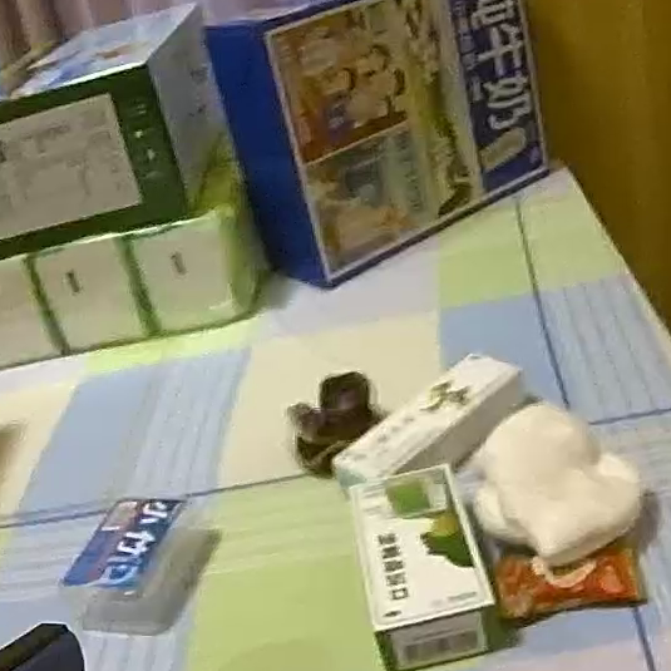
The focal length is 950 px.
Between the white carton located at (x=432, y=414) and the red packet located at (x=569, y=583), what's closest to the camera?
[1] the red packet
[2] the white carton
[1]

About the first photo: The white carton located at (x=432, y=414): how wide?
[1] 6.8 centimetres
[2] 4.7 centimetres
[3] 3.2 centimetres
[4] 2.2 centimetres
[2]

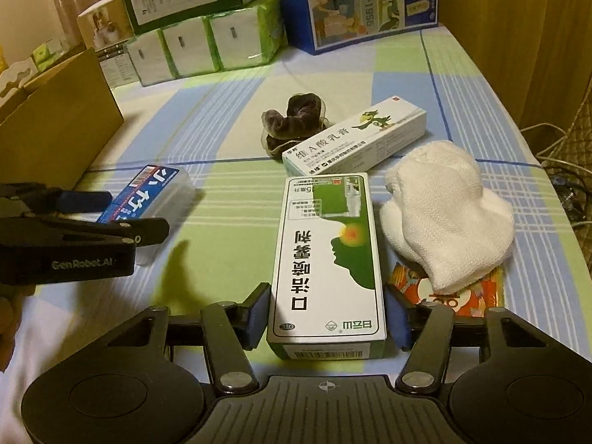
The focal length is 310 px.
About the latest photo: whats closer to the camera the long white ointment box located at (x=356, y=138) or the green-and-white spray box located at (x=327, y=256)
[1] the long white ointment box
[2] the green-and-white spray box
[2]

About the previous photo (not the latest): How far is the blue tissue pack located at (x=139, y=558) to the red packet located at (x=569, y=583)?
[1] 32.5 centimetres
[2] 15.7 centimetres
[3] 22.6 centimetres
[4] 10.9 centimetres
[3]

